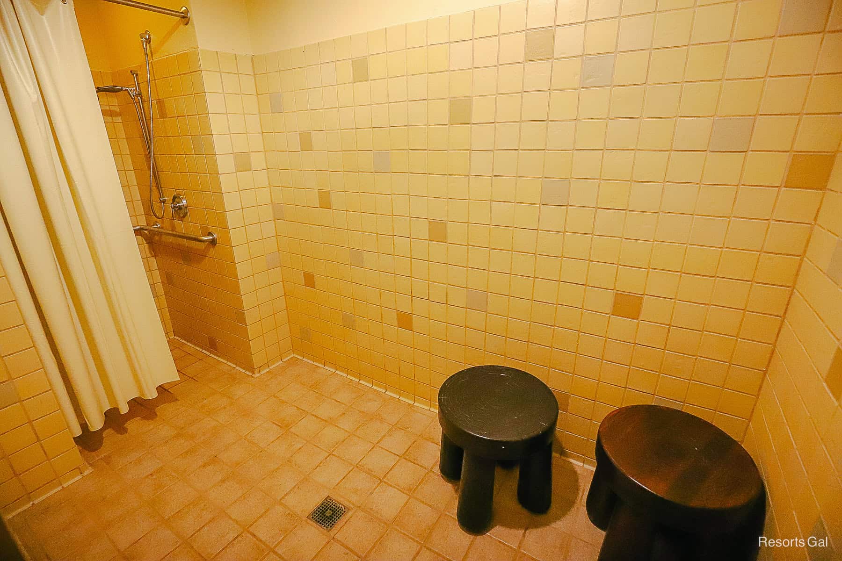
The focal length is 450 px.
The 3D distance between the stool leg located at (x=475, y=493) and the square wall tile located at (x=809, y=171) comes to 113 centimeters.
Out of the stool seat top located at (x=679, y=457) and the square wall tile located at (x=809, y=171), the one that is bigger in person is the stool seat top.
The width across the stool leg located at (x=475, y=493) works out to 10 centimeters.
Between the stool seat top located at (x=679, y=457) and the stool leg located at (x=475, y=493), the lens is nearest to the stool seat top.
